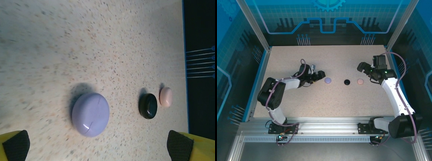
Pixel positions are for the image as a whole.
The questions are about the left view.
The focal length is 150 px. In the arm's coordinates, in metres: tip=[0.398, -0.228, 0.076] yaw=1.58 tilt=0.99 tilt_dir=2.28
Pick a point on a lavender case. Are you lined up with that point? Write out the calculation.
Lavender case: pixel (90, 114)
Spot straight below the gripper: (47, 126)
Error right in the picture ≈ 0.037 m
Error up in the picture ≈ 0.011 m
Picture right, in the arm's axes = (cos(yaw), sin(yaw)) = (cos(1.58), sin(1.58)) = (-0.009, 1.000)
Picture up, in the arm's axes = (-sin(yaw), cos(yaw)) = (-1.000, -0.009)
Move = error right * picture right + error up * picture up = 0.037 * (-0.009, 1.000) + 0.011 * (-1.000, -0.009) = (-0.011, 0.037) m
Target = tip + move = (0.398, -0.228) + (-0.011, 0.037) = (0.387, -0.191) m
Distance to move = sqrt((-0.011)^2 + 0.037^2) = 0.039 m
Lined up (within 0.02 m)? 0.039 >= 0.02, so no
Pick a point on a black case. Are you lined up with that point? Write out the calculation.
Black case: pixel (148, 105)
Spot straight below the gripper: (47, 126)
Error right in the picture ≈ 0.186 m
Error up in the picture ≈ 0.014 m
Picture right, in the arm's axes = (cos(yaw), sin(yaw)) = (cos(1.58), sin(1.58)) = (-0.009, 1.000)
Picture up, in the arm's axes = (-sin(yaw), cos(yaw)) = (-1.000, -0.009)
Move = error right * picture right + error up * picture up = 0.186 * (-0.009, 1.000) + 0.014 * (-1.000, -0.009) = (-0.016, 0.186) m
Target = tip + move = (0.398, -0.228) + (-0.016, 0.186) = (0.382, -0.042) m
Distance to move = sqrt((-0.016)^2 + 0.186^2) = 0.187 m
Lined up (within 0.02 m)? 0.187 >= 0.02, so no
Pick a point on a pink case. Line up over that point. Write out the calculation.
Pink case: pixel (166, 96)
Spot straight below the gripper: (47, 126)
Error right in the picture ≈ 0.290 m
Error up in the picture ≈ 0.032 m
Picture right, in the arm's axes = (cos(yaw), sin(yaw)) = (cos(1.58), sin(1.58)) = (-0.009, 1.000)
Picture up, in the arm's axes = (-sin(yaw), cos(yaw)) = (-1.000, -0.009)
Move = error right * picture right + error up * picture up = 0.290 * (-0.009, 1.000) + 0.032 * (-1.000, -0.009) = (-0.035, 0.290) m
Target = tip + move = (0.398, -0.228) + (-0.035, 0.290) = (0.363, 0.062) m
Distance to move = sqrt((-0.035)^2 + 0.290^2) = 0.292 m
Lined up to begin with (within 0.02 m)? 0.292 >= 0.02, so no
